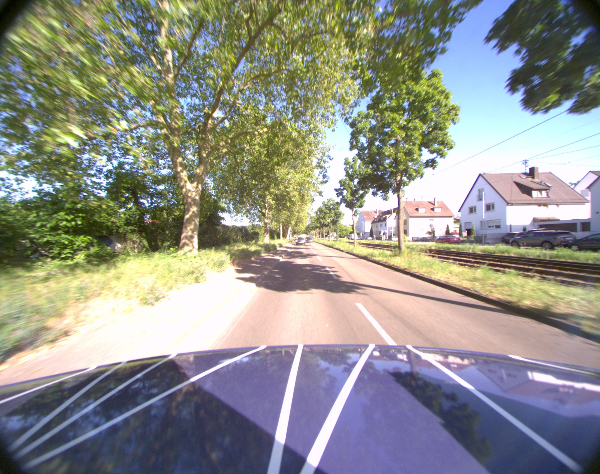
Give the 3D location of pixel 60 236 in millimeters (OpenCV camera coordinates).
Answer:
(-10169, -132, 8882)

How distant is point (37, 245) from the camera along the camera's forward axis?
30.2ft

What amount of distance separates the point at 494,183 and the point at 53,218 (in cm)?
4885

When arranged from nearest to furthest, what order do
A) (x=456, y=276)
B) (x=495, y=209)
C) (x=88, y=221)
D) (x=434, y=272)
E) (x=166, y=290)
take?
(x=166, y=290)
(x=456, y=276)
(x=434, y=272)
(x=88, y=221)
(x=495, y=209)

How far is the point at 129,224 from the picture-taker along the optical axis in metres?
13.9

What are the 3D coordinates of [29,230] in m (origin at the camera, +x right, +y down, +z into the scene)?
(-11.39, -0.38, 8.83)

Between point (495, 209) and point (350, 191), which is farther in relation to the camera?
point (495, 209)

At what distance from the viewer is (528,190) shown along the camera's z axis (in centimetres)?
3212

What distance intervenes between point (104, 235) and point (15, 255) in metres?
2.78

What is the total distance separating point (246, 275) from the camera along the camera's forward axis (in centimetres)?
881

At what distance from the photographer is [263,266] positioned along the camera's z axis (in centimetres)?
1141

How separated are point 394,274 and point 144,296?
8657 millimetres

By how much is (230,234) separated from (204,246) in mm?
7840

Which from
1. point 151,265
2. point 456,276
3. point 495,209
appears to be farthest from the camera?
point 495,209

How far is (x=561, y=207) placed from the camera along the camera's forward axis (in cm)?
3121

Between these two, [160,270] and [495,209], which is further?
[495,209]

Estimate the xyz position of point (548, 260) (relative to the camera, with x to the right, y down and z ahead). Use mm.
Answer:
(13333, 1141, 11338)

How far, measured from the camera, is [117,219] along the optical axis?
11672 mm

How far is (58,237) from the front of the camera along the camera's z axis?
31.2 ft

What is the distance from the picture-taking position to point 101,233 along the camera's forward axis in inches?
411

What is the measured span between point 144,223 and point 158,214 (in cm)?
250

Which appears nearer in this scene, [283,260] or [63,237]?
[63,237]

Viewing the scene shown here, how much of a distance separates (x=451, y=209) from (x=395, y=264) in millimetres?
64019
